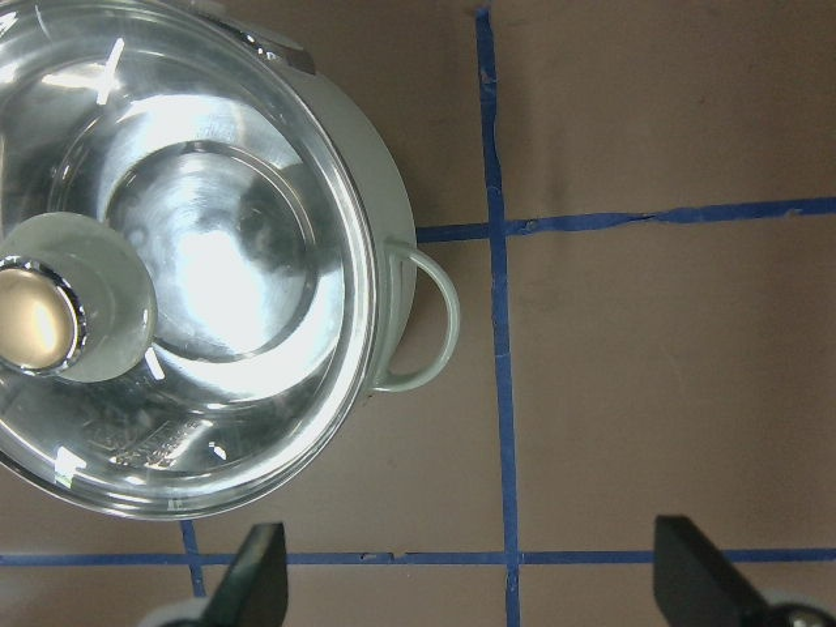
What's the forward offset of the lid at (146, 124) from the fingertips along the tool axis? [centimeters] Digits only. 17.3
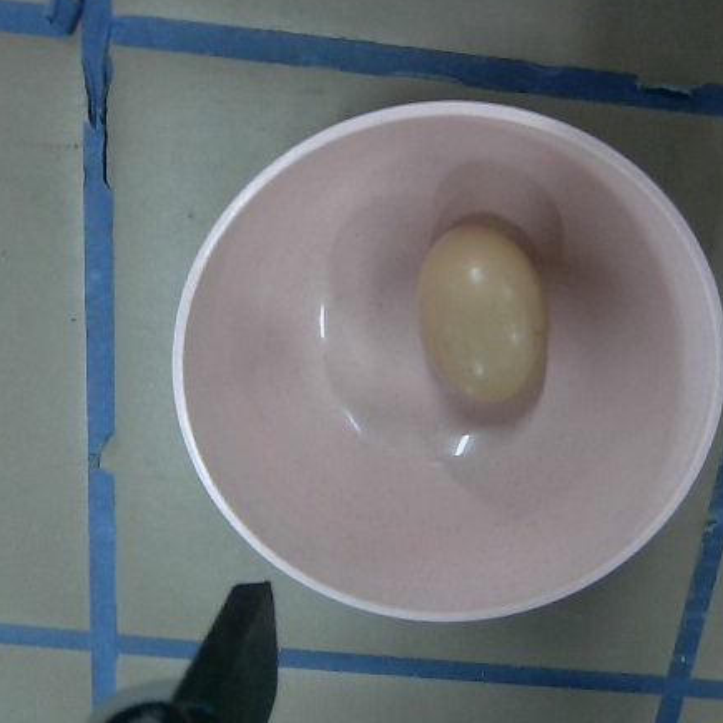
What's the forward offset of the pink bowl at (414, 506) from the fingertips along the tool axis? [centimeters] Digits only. 9.0
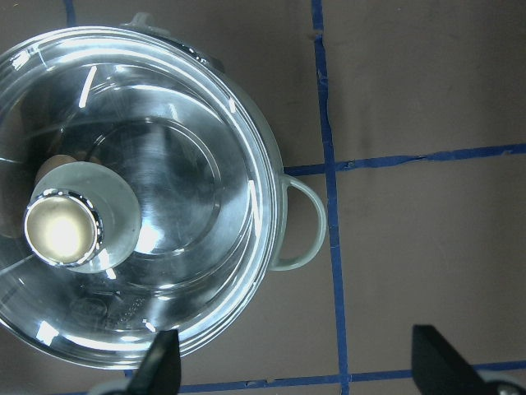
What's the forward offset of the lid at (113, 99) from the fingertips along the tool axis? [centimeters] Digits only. 17.4
